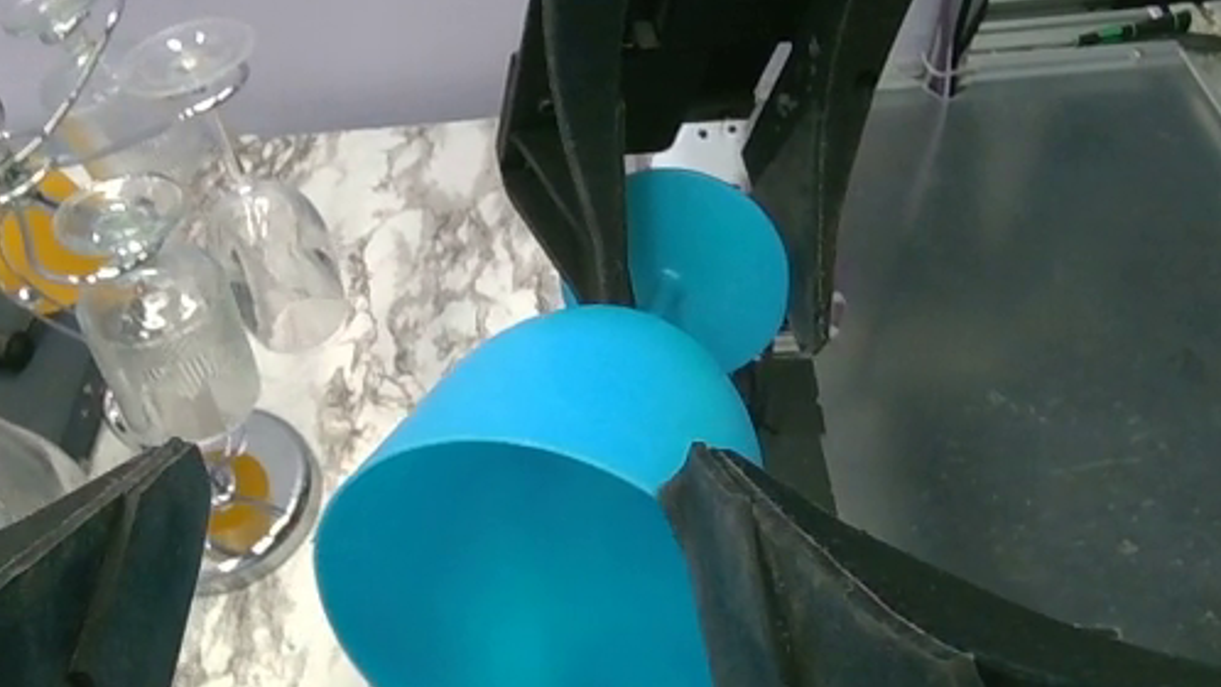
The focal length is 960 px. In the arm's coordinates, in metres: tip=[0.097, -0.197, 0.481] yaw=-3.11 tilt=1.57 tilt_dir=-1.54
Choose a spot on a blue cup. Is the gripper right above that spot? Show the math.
Blue cup: pixel (506, 590)
Going straight down, the gripper lands at: (505, 662)
Error right in the image ≈ 0.002 m
Error up in the image ≈ 0.016 m
Image right, in the arm's axes = (cos(yaw), sin(yaw)) = (cos(-3.11), sin(-3.11)) = (-1.000, -0.032)
Image up, in the arm's axes = (-sin(yaw), cos(yaw)) = (0.032, -1.000)
Move = error right × image right + error up × image up = 0.002 × (-1.000, -0.032) + 0.016 × (0.032, -1.000) = (-0.001, -0.016) m
New position = tip + move = (0.097, -0.197) + (-0.001, -0.016) = (0.096, -0.213) m
Length of the move = √((-0.001)² + (-0.016)²) = 0.016 m
Lined up (within 0.02 m)? 0.016 < 0.02, so yes
